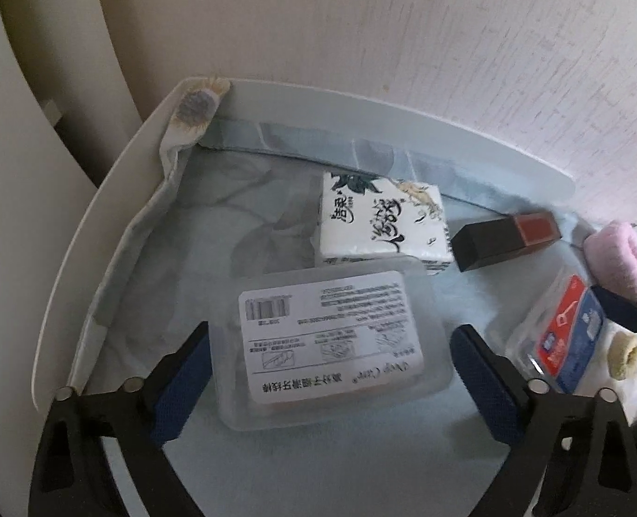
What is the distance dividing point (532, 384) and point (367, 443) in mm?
95

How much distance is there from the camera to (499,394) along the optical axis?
0.065 metres

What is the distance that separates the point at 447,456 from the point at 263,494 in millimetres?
103

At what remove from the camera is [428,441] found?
0.125 m

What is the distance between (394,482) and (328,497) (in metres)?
0.036

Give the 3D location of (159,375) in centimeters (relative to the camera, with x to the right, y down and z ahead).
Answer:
(-5.0, 3.6, 7.4)

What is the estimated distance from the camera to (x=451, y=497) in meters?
0.108

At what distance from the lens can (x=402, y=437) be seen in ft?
0.415

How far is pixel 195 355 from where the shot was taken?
0.291 ft

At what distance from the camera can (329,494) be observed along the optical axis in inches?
4.33

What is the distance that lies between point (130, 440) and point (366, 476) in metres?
0.121

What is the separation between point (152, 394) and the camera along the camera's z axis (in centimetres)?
6.6

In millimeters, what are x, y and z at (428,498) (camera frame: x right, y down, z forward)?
(60, 135, 109)

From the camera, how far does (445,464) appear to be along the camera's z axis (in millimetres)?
119

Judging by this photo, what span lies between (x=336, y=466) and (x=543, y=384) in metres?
0.108

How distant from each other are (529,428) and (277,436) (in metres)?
0.116

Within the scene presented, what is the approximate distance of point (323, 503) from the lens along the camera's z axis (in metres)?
0.107

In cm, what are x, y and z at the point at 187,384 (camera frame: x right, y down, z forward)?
(-4.4, 4.1, 8.1)
